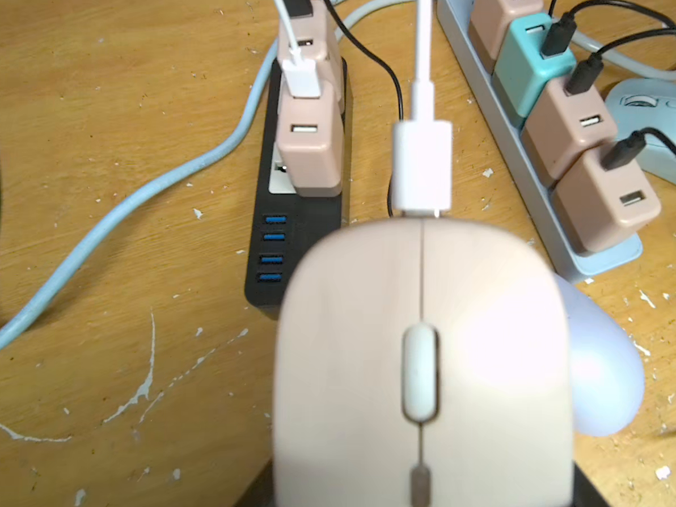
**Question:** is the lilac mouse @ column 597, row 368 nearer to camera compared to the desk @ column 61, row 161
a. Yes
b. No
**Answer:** a

